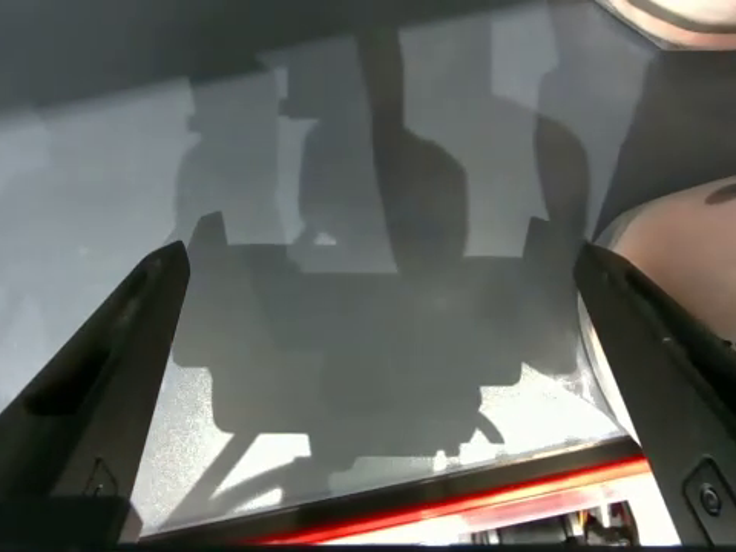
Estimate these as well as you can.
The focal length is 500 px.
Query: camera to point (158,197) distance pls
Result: about 15.3 centimetres
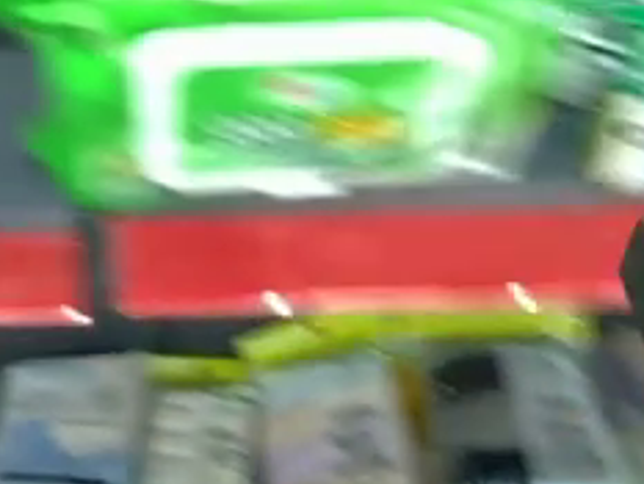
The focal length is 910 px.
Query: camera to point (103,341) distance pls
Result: about 80.0 centimetres
